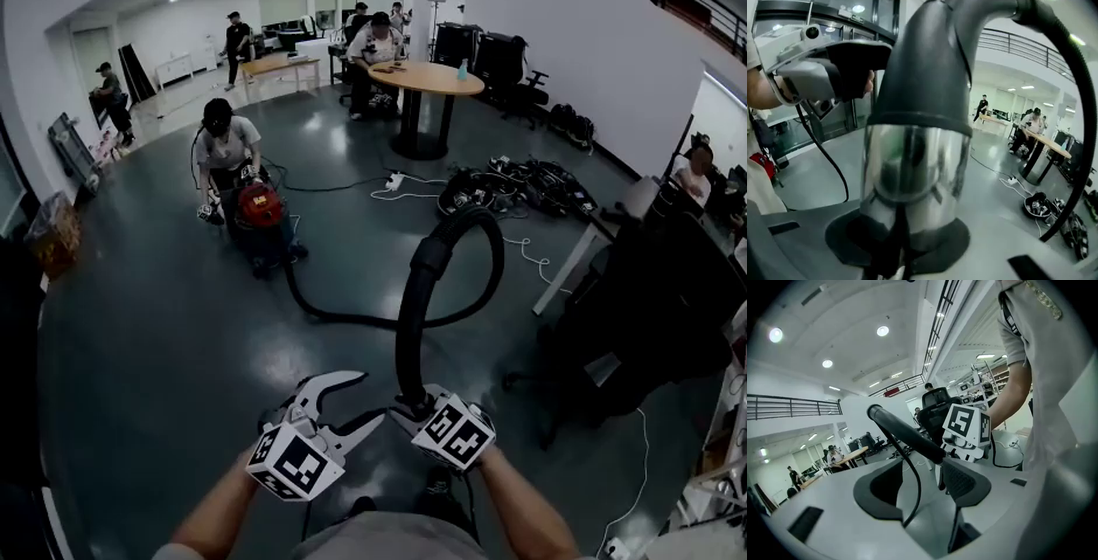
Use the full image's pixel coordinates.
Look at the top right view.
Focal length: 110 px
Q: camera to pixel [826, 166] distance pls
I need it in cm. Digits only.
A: 111.1
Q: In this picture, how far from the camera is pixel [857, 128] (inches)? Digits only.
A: 93.4
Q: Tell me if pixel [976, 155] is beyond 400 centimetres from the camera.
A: no
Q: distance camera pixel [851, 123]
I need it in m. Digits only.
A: 2.159
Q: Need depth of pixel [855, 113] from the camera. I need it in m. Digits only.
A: 2.175
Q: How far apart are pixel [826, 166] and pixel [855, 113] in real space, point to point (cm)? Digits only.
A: 151.4
